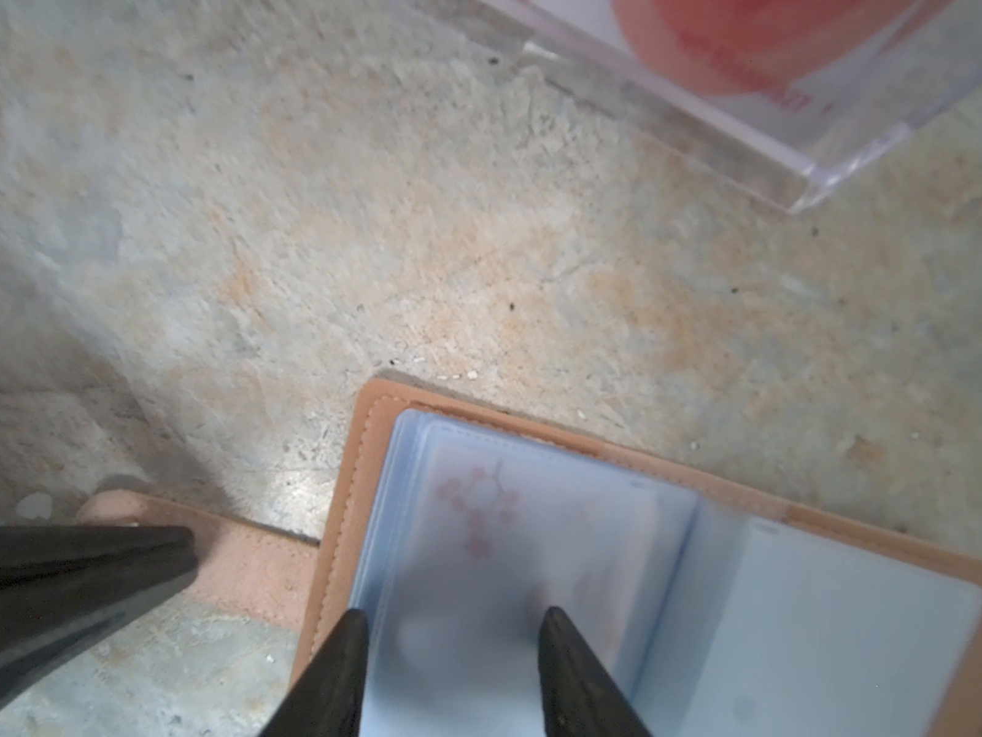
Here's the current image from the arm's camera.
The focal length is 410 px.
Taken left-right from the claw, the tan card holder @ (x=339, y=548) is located 1.1 inches left.
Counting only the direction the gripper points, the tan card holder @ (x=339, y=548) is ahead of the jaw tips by 0.5 inches.
